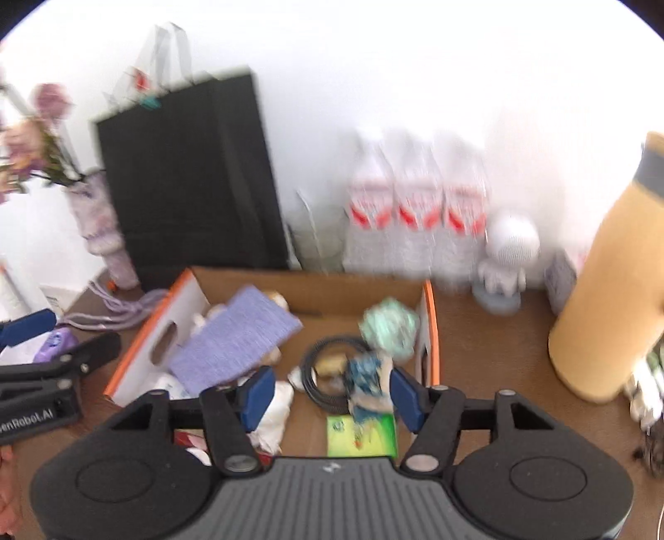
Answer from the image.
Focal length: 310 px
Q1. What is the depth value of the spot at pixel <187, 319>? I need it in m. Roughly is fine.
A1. 0.40 meters.

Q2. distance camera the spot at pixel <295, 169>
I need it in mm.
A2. 412 millimeters.

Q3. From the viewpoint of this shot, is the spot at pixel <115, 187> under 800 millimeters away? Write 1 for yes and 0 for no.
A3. 1

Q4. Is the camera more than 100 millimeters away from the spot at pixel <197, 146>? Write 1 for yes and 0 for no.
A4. 1

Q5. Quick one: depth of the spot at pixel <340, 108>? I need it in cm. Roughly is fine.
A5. 34 centimeters.

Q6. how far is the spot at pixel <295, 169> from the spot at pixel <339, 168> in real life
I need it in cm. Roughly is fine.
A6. 6 centimeters.

